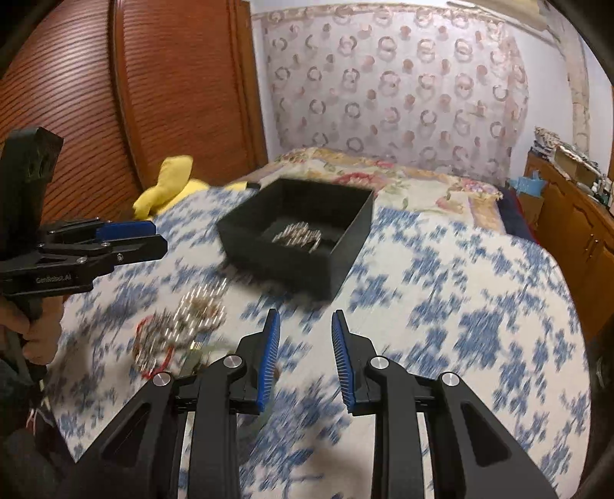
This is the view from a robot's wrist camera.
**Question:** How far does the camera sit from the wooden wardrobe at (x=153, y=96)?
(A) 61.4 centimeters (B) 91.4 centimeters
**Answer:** A

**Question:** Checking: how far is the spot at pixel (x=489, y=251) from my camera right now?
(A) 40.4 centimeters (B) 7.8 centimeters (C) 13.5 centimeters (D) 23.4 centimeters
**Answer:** D

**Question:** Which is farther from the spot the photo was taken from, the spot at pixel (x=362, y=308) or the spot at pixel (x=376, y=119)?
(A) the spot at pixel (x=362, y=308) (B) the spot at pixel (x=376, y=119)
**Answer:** B

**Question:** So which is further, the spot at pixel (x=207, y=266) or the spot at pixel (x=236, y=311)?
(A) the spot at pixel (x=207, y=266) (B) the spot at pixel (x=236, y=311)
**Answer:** A

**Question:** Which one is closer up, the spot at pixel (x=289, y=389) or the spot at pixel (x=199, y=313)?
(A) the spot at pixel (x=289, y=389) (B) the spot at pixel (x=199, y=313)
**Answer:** A

